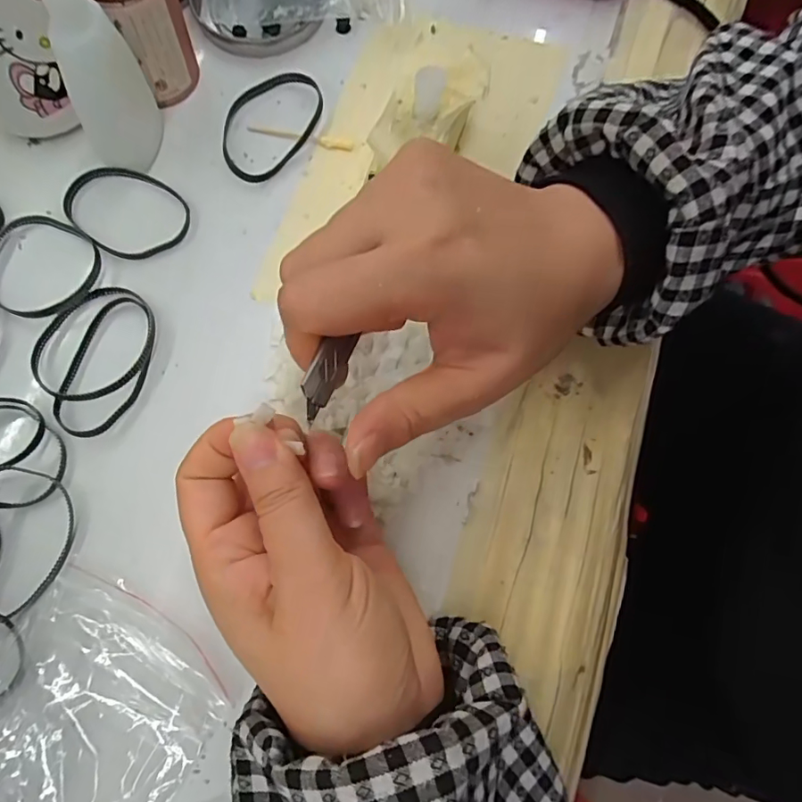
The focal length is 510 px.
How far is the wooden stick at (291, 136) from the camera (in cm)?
27.6
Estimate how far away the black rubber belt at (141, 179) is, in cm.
26.7
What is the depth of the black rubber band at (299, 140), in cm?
27.8
